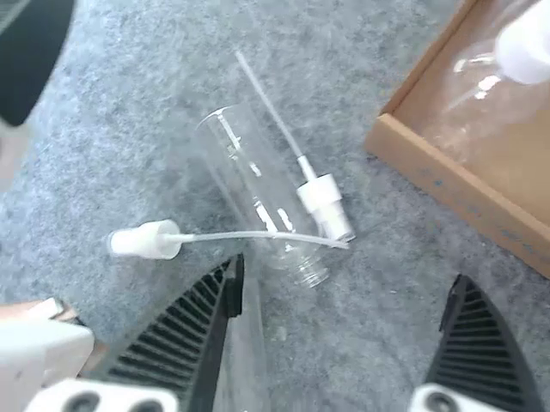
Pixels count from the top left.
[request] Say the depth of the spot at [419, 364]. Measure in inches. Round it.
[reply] ~9 inches
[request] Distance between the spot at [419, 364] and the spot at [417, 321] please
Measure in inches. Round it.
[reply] ~1 inch
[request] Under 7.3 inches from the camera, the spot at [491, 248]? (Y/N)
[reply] N
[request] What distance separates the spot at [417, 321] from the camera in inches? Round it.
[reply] ~9 inches
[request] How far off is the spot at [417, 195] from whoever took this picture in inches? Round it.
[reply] ~9 inches
